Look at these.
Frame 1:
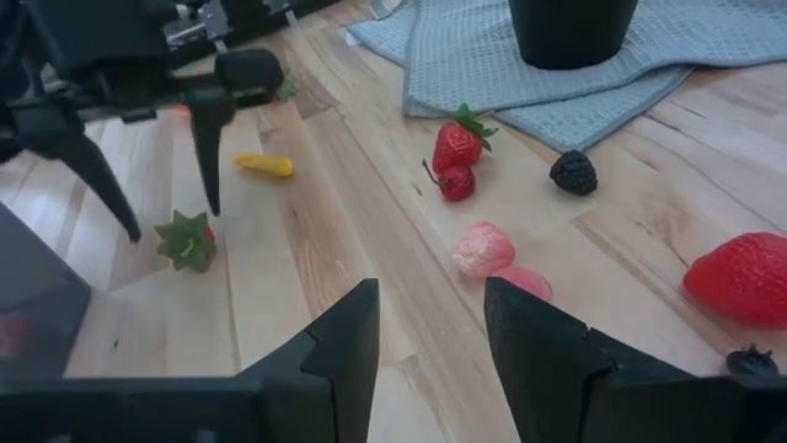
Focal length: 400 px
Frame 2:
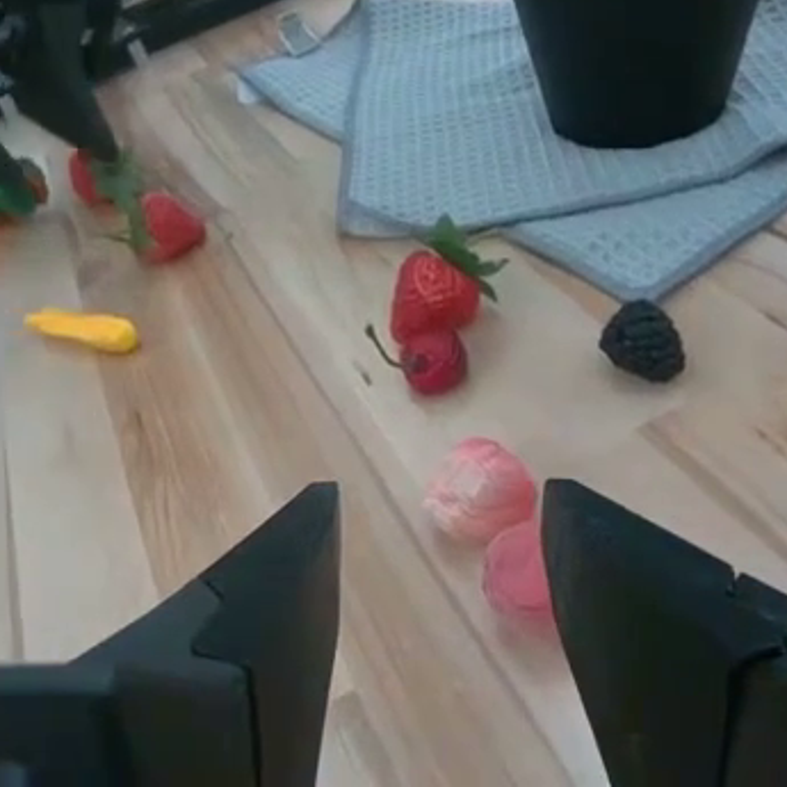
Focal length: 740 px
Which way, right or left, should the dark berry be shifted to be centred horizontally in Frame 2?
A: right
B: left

B

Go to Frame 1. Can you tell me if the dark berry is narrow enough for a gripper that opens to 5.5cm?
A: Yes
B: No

A

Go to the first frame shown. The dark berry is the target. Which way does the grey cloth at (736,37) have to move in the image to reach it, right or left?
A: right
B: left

B

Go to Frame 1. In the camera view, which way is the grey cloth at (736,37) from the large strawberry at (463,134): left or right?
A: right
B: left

A

